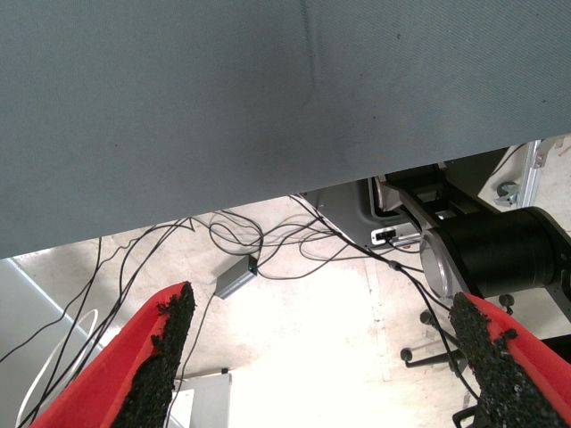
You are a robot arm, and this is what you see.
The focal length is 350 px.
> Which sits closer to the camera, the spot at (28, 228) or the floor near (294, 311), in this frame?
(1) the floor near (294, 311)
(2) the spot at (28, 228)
(2) the spot at (28, 228)
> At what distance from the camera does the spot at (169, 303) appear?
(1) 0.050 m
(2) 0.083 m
(2) 0.083 m
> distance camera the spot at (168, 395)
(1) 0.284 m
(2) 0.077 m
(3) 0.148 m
(2) 0.077 m
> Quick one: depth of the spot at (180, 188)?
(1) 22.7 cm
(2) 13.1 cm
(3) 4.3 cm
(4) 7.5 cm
(1) 22.7 cm
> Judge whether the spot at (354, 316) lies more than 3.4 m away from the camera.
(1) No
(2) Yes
(1) No
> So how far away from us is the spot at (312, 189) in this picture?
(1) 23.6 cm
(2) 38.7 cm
(1) 23.6 cm
